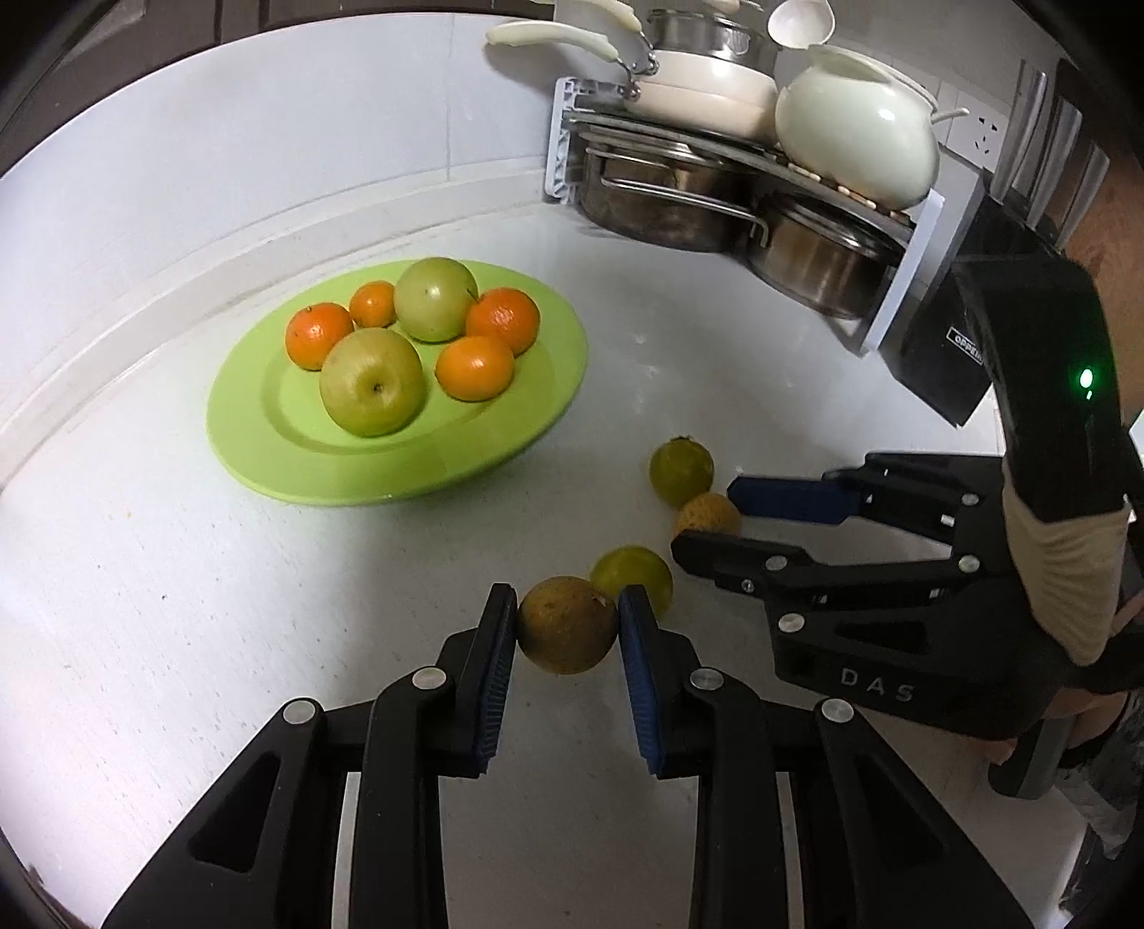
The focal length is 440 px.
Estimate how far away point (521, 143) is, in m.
0.394
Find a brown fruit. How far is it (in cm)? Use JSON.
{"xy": [565, 624], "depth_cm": 10.6}
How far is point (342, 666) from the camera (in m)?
0.133
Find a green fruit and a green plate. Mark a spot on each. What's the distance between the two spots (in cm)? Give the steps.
Green fruit: pixel (681, 469), depth ≈ 17.9 cm
Green plate: pixel (272, 434), depth ≈ 18.1 cm
Gap in the image plane ≈ 19.4 cm
Depth gap = 18.1 - 17.9 = 0.2 cm
Total distance = √(gap in the image plane² + depth gap²) = √(19.4² + 0.2²) = 19.4 cm
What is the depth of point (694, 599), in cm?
16.5
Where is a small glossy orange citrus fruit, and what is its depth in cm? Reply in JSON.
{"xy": [474, 366], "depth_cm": 19.6}
